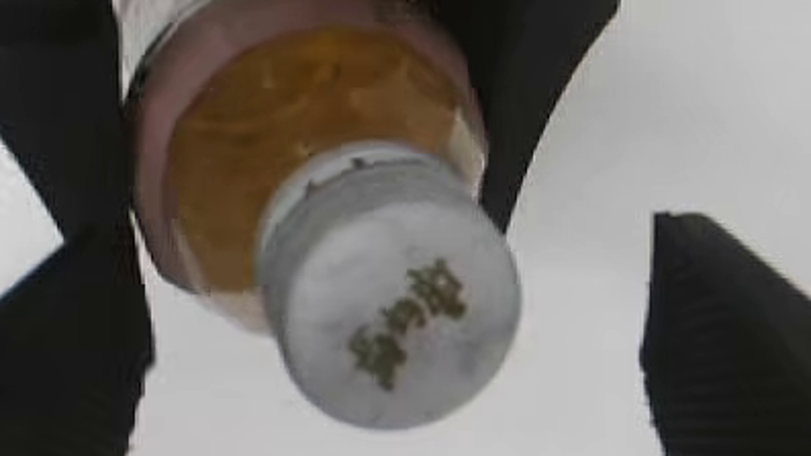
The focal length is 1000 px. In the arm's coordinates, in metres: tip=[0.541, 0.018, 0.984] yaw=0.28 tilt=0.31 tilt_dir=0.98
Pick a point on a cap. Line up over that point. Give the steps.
Cap: at (389, 311)
Going straight down, the gripper lands at: (401, 293)
Offset right in the picture ≈ -0.005 m
Offset up in the picture ≈ 0.005 m
Picture right, in the arm's axes = (cos(yaw), sin(yaw)) = (cos(0.28), sin(0.28)) = (0.961, 0.276)
Picture up, in the arm's axes = (-sin(yaw), cos(yaw)) = (-0.276, 0.961)
Move = offset right × picture right + offset up × picture up = -0.005 × (0.961, 0.276) + 0.005 × (-0.276, 0.961) = (-0.006, 0.003) m
Goal = tip + move = (0.541, 0.018) + (-0.006, 0.003) = (0.535, 0.021) m
Distance to move = √((-0.006)² + 0.003²) = 0.007 m
Already lined up (within 0.02 m)? 0.007 < 0.02, so yes
